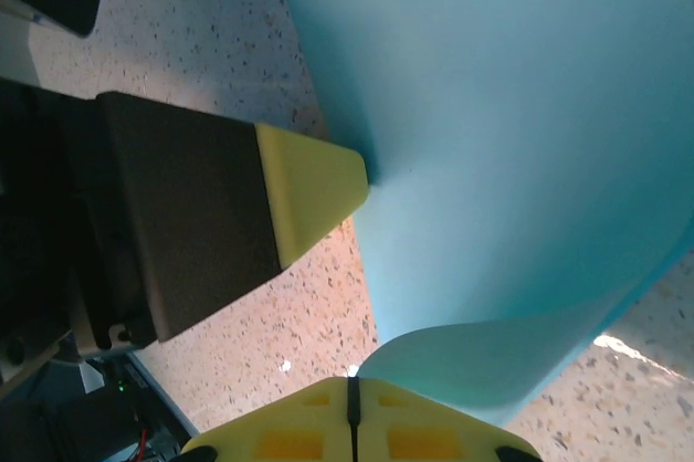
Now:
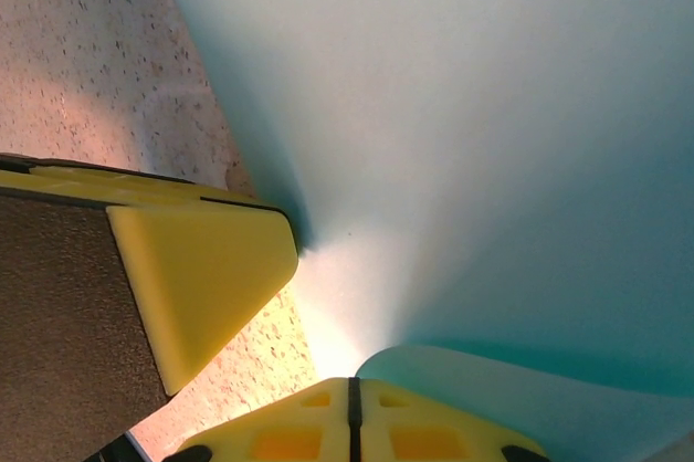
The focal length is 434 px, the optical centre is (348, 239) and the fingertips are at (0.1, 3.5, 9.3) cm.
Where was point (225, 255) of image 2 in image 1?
[323, 174]
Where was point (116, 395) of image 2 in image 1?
[245, 264]
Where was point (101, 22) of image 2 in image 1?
[199, 10]
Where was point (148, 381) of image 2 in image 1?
[268, 255]
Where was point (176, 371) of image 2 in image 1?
[289, 249]
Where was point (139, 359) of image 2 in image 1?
[264, 239]
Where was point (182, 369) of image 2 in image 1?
[293, 248]
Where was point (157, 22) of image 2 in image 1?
[255, 9]
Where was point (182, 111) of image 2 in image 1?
[269, 80]
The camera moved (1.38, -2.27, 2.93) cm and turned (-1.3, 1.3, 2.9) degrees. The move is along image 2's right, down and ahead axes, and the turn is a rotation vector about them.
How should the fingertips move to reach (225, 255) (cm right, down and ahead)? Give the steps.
Same point in image 1: (323, 174)
Lens distortion: small
Without the rotation = (323, 174) rotated by (1.3, -1.3, -2.9) degrees = (309, 165)
Disparity in y = 165 - 255 = -90 px
Pixels from centre = 165 - 239 = -74 px
Depth = (focal length × move down - pixels from centre × move ahead) / disparity = (434 × (-2.27) - (-74) × 2.93) / (-90) = (-985.18 - (-216.82)) / (-90) = -768.36 / (-90) = 8.5 cm
Right of the camera = (x - centre x) × depth / focal length = (225 - 348) × 8.5 / 434 = -2.4 cm
Down from the camera = (y - centre y) × depth / focal length = (255 - 239) × 8.5 / 434 = 0.3 cm
Offset = (right, down, depth) - fingertips = (-2.4, 0.3, 8.5) - (0.1, 3.5, 9.3) = (-2.5, -3.2, -0.8) cm
Between the fingers? no
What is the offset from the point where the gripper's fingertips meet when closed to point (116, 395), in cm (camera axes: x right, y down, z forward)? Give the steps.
Same point in image 1: (245, 264)
Lens distortion: small
Without the rotation = (245, 264) rotated by (1.3, -1.3, -2.9) degrees = (236, 260)
Disparity in y = 260 - 395 = -135 px
Pixels from centre = 260 - 239 = 21 px
Depth = (focal length × move down - pixels from centre × move ahead) / disparity = (434 × (-2.27) - 21 × 2.93) / (-135) = (-985.18 - 61.53) / (-135) = -1046.71 / (-135) = 7.8 cm
Right of the camera = (x - centre x) × depth / focal length = (116 - 348) × 7.8 / 434 = -4.2 cm
Down from the camera = (y - centre y) × depth / focal length = (395 - 239) × 7.8 / 434 = 2.8 cm
Offset = (right, down, depth) - fingertips = (-4.2, 2.8, 7.8) - (0.1, 3.5, 9.3) = (-4.3, -0.7, -1.5) cm
Between the fingers? maybe
